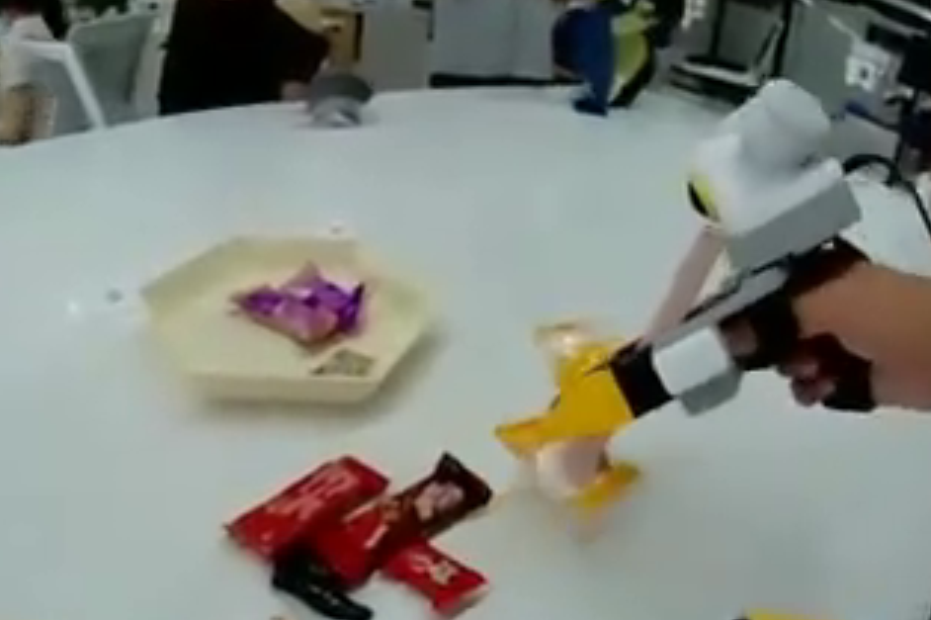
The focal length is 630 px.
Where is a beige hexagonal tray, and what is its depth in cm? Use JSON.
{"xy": [188, 315], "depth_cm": 45.4}
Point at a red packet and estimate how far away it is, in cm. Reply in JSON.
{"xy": [342, 485], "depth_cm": 31.7}
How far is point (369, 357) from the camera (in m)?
0.42
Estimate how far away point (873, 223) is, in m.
0.94
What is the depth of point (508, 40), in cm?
142.5
